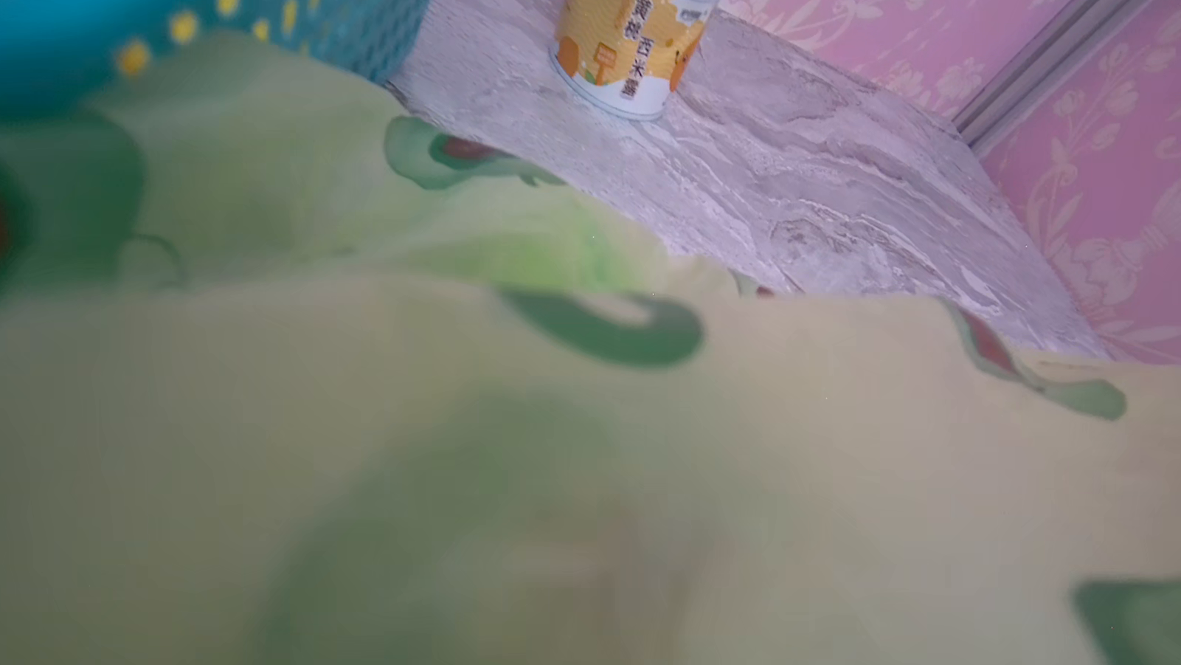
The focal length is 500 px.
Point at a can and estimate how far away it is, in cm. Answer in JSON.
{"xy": [627, 42], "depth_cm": 24.5}
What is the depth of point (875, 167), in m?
0.383
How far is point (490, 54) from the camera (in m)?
0.253
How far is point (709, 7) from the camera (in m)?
0.243
